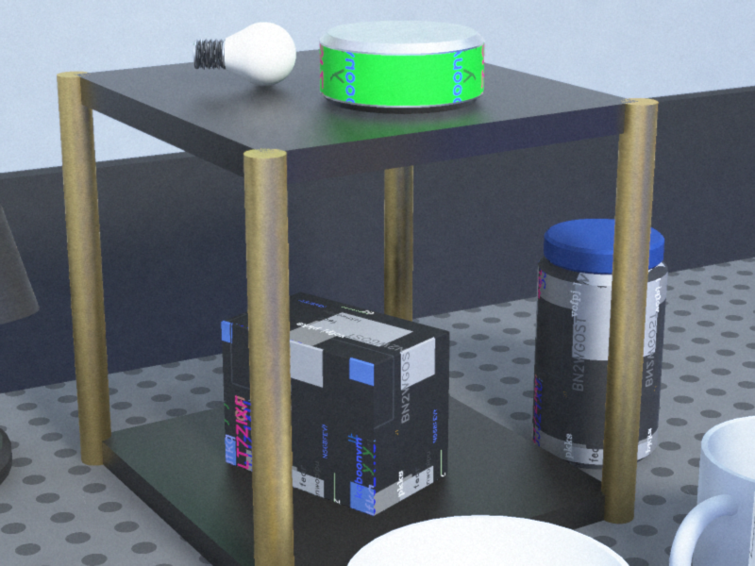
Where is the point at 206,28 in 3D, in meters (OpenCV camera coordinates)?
(-0.413, -0.614, 3.722)

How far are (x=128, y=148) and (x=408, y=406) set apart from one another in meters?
3.087

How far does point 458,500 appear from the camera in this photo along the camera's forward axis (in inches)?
33.72

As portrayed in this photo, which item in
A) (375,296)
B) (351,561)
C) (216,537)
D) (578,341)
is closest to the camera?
(351,561)

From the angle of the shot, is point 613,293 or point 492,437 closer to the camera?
point 613,293

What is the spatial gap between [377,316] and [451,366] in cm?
22.3

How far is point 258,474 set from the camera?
2.391 feet

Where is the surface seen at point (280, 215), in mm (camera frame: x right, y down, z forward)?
(-43, -30, 690)

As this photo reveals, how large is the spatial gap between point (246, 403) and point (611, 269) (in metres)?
0.223

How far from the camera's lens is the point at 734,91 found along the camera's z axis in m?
1.504

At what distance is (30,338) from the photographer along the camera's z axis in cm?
121.8

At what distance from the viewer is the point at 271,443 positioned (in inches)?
28.40

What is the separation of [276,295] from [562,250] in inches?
9.96

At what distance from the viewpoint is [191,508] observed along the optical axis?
0.846m

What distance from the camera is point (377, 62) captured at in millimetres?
759

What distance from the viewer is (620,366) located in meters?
0.835

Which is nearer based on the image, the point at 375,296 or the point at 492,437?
the point at 492,437
